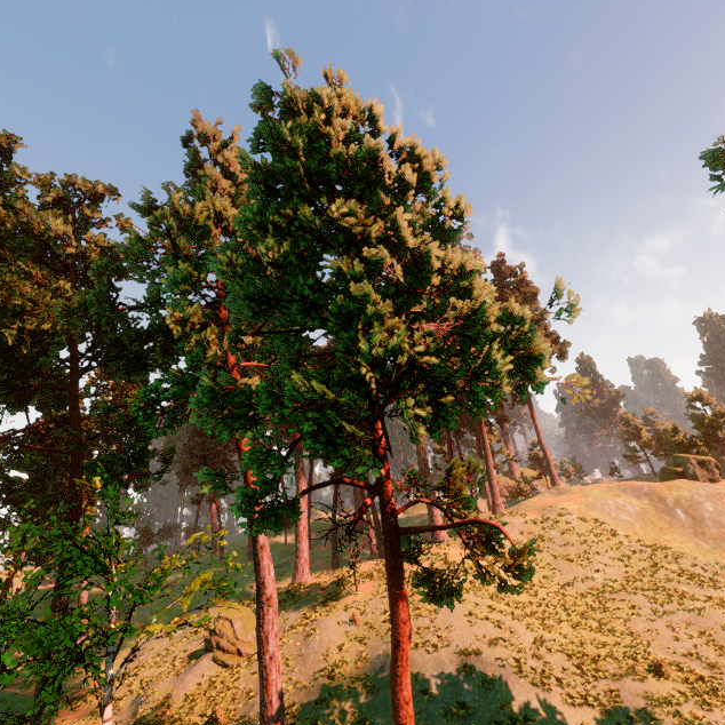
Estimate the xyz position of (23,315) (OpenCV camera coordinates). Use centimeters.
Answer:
(-1711, -241, 1847)

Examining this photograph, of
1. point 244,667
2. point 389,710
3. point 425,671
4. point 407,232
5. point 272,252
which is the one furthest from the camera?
point 244,667

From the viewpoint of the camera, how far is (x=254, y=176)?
359 inches

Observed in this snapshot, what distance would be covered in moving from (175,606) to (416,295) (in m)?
47.8

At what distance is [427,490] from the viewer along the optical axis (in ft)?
35.4

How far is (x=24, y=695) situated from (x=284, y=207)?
40540 millimetres

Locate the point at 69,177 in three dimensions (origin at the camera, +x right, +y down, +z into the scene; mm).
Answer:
(-21263, -13405, 26526)

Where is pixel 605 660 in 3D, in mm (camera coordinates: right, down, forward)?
(12288, 15049, 18507)

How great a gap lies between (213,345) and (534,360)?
1389 centimetres

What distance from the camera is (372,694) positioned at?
16.5m

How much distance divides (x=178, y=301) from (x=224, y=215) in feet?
37.6

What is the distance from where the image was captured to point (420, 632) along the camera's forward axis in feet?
61.8

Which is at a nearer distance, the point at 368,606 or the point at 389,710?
the point at 389,710

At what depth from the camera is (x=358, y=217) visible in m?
7.99

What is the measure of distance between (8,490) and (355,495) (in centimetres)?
4331

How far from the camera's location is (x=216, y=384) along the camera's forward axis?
7614mm

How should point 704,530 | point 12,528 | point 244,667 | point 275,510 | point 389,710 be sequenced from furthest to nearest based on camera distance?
1. point 704,530
2. point 244,667
3. point 12,528
4. point 389,710
5. point 275,510

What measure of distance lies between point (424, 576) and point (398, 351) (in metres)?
7.01

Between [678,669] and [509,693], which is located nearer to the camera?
[509,693]

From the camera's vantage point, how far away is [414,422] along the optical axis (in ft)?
18.7

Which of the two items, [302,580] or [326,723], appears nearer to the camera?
[326,723]

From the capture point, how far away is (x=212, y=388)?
7.93 metres

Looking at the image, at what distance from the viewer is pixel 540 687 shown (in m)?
16.6
